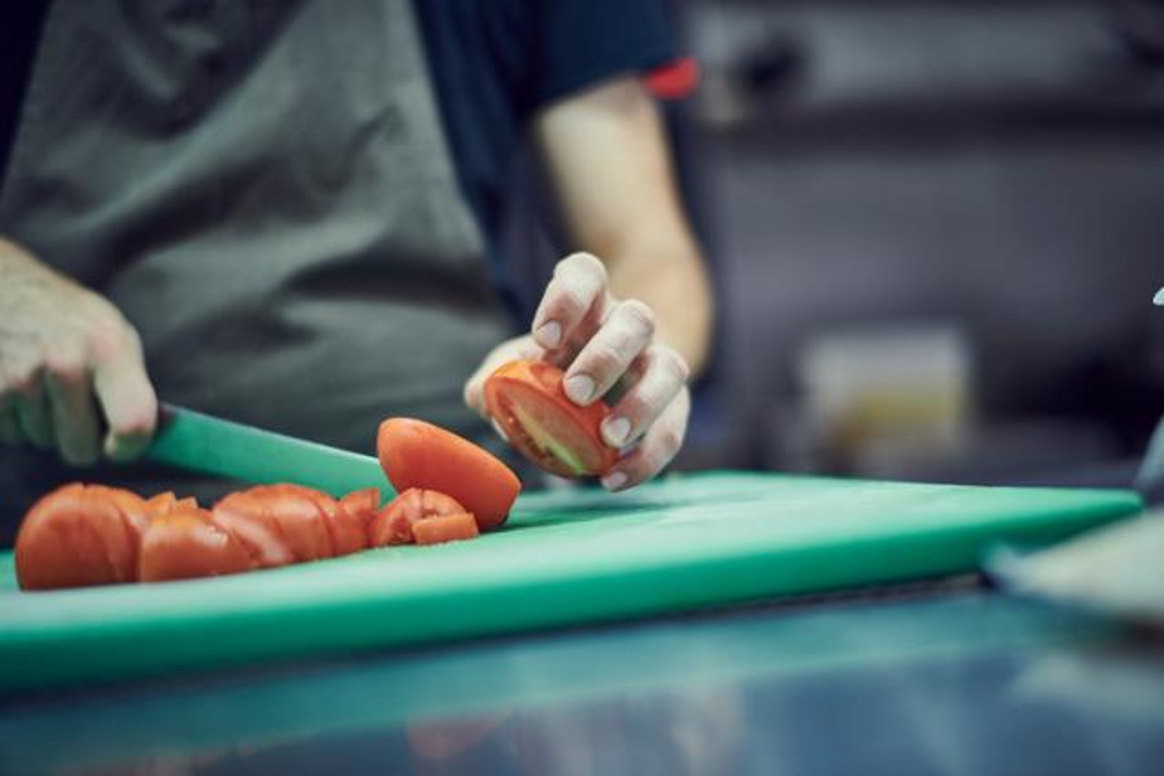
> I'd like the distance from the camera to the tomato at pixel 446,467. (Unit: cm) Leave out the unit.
84.6
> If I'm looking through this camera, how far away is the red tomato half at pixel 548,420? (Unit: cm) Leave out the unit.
86.2
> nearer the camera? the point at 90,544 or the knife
point at 90,544
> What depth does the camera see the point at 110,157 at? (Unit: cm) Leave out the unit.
108.0
